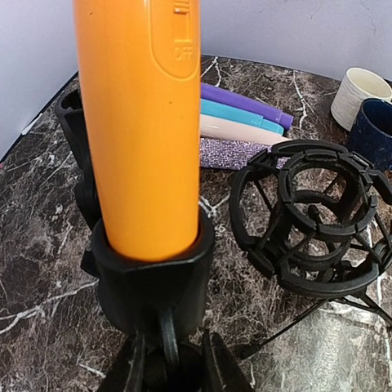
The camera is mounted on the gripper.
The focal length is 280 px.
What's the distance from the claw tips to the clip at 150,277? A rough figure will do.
4 centimetres.

